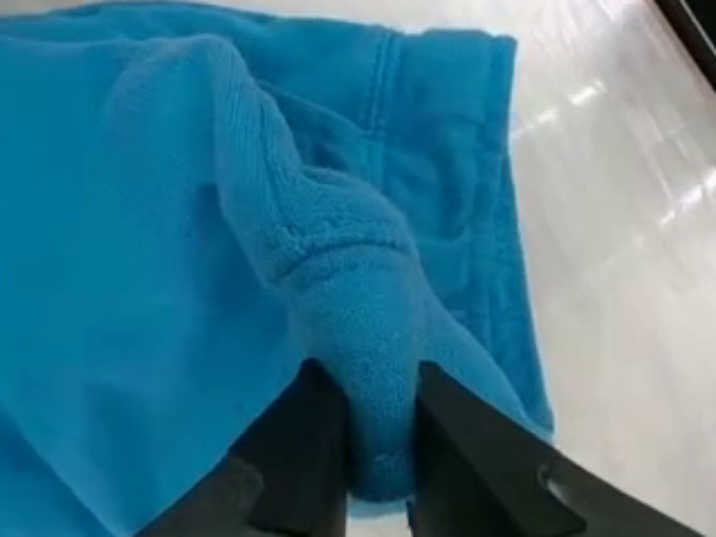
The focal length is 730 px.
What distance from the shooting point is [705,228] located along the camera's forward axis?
0.243 m

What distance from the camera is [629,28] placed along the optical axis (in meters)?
0.250

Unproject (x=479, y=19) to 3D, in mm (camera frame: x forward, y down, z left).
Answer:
(241, -81, -39)

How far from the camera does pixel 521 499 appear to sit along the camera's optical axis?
0.066 meters

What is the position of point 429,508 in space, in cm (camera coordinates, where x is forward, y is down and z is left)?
(8.9, 2.9, -0.9)

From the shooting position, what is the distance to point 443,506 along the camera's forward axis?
3.28 inches

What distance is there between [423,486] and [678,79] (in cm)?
20.7

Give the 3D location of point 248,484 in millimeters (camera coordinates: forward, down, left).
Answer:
(67, 20, 10)

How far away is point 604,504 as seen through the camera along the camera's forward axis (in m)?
0.066

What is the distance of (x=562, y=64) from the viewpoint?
0.244 metres

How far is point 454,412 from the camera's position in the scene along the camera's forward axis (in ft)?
0.286

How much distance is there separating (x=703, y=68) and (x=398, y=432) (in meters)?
0.211

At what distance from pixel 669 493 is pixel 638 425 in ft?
0.071

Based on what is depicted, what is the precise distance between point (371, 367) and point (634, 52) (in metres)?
0.197

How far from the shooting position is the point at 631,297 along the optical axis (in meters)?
0.234

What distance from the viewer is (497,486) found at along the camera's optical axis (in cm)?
6.9

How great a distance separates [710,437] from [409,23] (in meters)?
0.160
